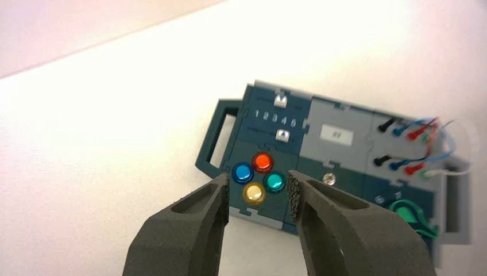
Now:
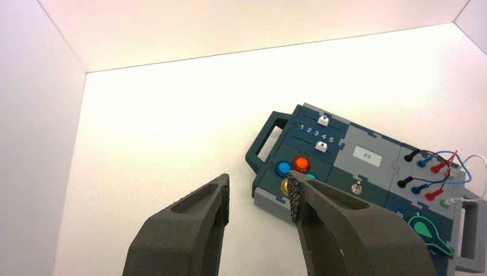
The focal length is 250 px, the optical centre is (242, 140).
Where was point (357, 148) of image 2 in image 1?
[324, 127]
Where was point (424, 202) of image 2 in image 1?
[403, 179]
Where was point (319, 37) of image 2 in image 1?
out of view
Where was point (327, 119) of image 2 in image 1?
[284, 99]
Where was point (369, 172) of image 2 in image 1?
[341, 155]
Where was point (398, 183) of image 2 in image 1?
[374, 161]
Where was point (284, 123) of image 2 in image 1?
[235, 111]
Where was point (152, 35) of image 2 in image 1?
[47, 21]
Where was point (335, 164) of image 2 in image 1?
[301, 154]
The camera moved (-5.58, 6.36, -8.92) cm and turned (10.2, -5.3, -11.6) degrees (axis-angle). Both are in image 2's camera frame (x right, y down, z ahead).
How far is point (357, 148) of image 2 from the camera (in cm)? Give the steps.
Same point in image 1: (324, 127)
Lens distortion: small
Corrected for the turn = (324, 127) rotated by (-10.2, 5.3, 11.6) degrees = (348, 192)
Shift in y = 192 - 148 = 44 px
Pixels from centre = 192 - 140 = 52 px
Depth = (focal length × move down - pixels from centre × move ahead) / shift = (250 × 6.36 - 52 × (-8.92)) / 44 = (1590 - (-463.84)) / 44 = 2053.84 / 44 = 46.7 cm
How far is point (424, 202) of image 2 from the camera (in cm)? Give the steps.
Same point in image 1: (403, 179)
Lens distortion: small
Corrected for the turn = (403, 179) rotated by (-10.2, 5.3, 11.6) degrees = (431, 270)
Shift in y = 270 - 202 = 68 px
Pixels from centre = 270 - 140 = 130 px
Depth = (focal length × move down - pixels from centre × move ahead) / shift = (250 × 6.36 - 130 × (-8.92)) / 68 = (1590 - (-1159.6)) / 68 = 2749.6 / 68 = 40.4 cm
